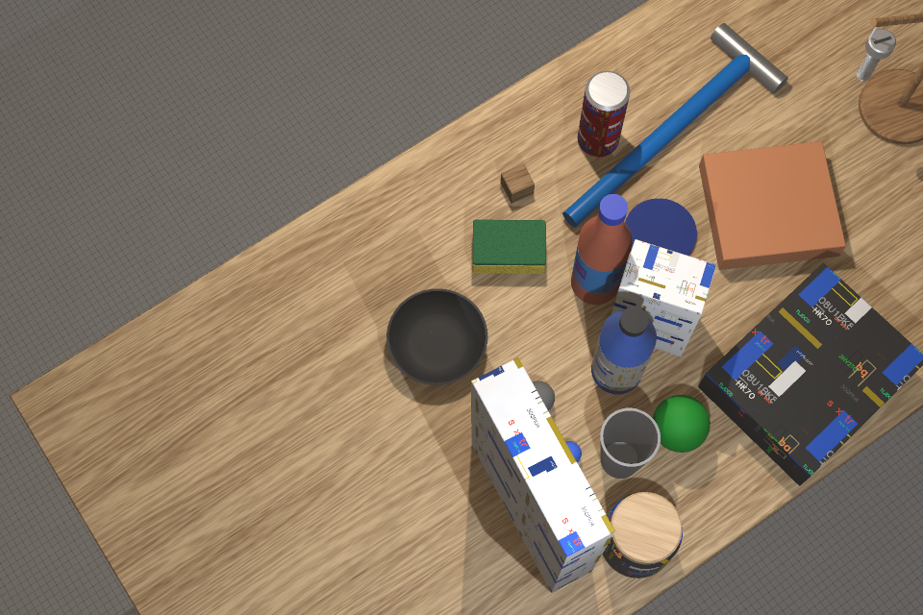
distance from the hammer @ (682, 117) to the sponge @ (510, 246) is roughly 0.28 m
Measured from the camera, the sponge @ (510, 246) is 1.64 m away.
Looking at pixel (824, 492) and the ball @ (682, 423), what sits nearer the lens is the ball @ (682, 423).
The hammer @ (682, 117) sits 1.70 m from the camera.
Of pixel (835, 221) and pixel (107, 78), the more distant from the viewpoint is pixel (107, 78).
The camera is separated from the cup @ (628, 442) by 1.58 m.
In camera coordinates, pixel (525, 167) has a depth of 1.68 m.
From the viewpoint of this photo, pixel (706, 165) is 1.67 m away.
